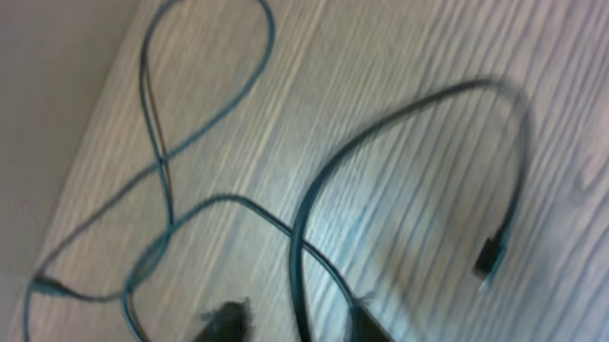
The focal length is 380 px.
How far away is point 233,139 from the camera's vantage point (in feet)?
0.980

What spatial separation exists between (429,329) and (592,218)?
0.122m

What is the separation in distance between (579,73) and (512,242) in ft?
0.380

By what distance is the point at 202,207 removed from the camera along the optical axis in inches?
11.76

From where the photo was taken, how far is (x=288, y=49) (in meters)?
0.296

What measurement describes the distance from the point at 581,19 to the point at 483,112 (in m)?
0.083

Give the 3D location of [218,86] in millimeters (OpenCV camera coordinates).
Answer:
(-70, -68, 308)

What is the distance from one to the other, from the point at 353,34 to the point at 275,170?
0.383ft

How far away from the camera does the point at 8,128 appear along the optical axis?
280mm

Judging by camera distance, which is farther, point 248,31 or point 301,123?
point 248,31

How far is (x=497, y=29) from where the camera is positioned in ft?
0.847

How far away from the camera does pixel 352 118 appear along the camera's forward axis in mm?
276

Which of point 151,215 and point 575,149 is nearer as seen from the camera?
point 575,149

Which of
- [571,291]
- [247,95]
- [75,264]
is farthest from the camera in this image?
[75,264]

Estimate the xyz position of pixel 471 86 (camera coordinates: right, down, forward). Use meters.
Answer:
(0.113, -0.057, 0.258)

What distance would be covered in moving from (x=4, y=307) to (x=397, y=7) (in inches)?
16.27

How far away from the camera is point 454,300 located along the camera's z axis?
24.4 centimetres

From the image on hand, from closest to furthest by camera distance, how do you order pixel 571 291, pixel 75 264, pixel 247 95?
pixel 571 291 → pixel 247 95 → pixel 75 264

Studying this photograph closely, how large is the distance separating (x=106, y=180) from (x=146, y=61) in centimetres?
11.0

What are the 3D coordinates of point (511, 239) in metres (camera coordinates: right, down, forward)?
(0.133, 0.044, 0.240)

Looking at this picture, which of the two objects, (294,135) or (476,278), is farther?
(294,135)

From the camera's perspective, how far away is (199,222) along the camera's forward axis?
298mm

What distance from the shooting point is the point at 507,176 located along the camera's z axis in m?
0.246
